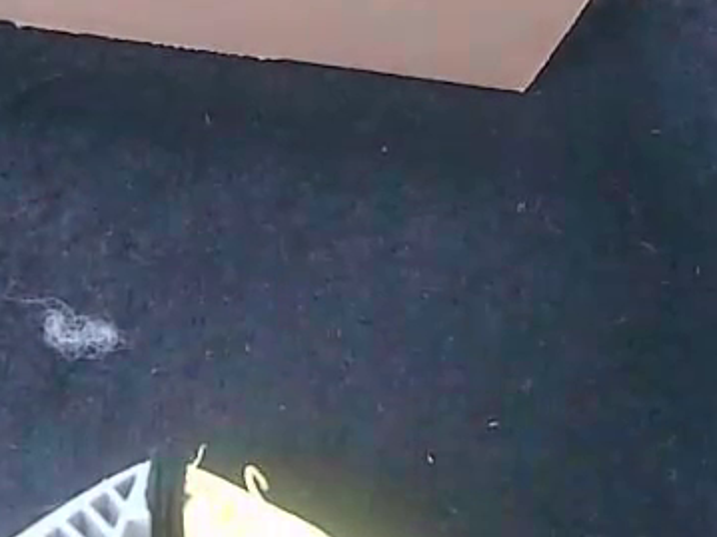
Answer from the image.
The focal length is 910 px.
I want to know how far pixel (528, 532) is from the camera. Answer in millimetres. Return JSON.
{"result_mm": 165}
Please tell me the depth of pixel (538, 348) as seen from the camera. Answer in millimetres. Return JSON.
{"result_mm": 179}
Could you tell me how far apart pixel (538, 348) and pixel (386, 82) really are, in millimetres? Return JSON.
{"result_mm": 66}
distance camera pixel (386, 82)
Answer in millimetres. Return JSON.
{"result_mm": 201}
Camera distance of pixel (434, 228), in millimetres? Return JSON.
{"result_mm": 186}
Estimate the distance from the camera to pixel (342, 102). Answer in millimetres. Return JSON.
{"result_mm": 198}
Please tell me the depth of pixel (480, 286) as seen from the camera. Answer in millimetres. Return JSON.
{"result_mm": 181}
